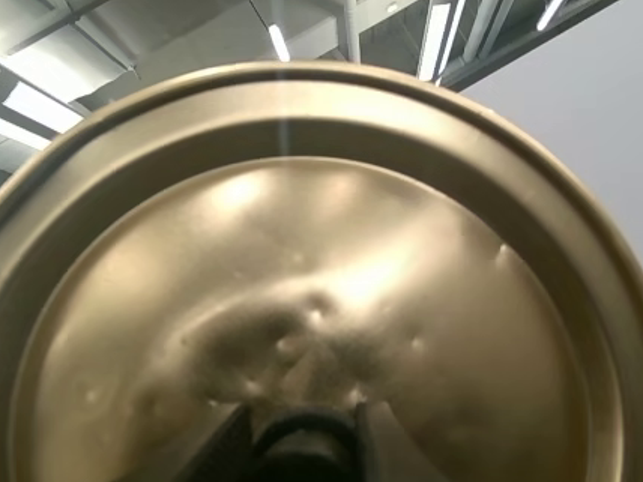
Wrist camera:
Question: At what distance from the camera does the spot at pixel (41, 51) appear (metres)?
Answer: 1.936 metres

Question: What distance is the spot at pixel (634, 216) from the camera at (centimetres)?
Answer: 41.7 centimetres

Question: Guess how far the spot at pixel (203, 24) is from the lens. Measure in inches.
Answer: 87.1 inches

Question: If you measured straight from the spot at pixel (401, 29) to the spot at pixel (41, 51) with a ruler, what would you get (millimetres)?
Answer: 1809 millimetres

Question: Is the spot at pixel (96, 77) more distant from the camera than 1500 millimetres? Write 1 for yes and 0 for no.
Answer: 1

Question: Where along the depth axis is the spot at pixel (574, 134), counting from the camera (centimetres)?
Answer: 42.4 centimetres

